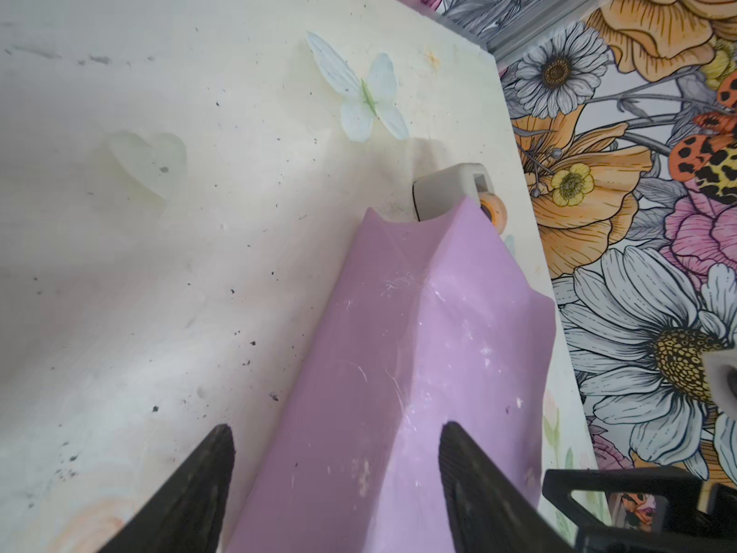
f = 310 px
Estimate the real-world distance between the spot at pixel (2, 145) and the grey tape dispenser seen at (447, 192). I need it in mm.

268

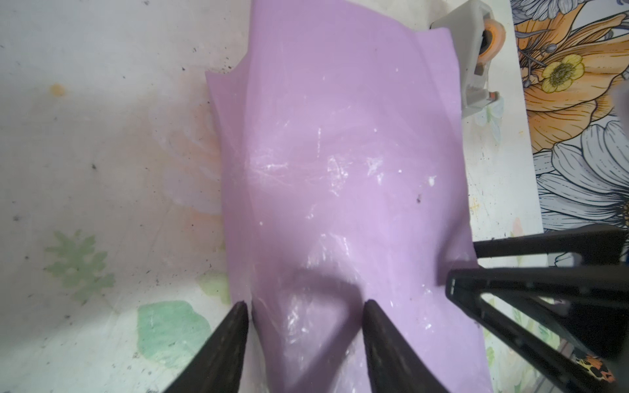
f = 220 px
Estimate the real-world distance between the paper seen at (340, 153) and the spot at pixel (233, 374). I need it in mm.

85

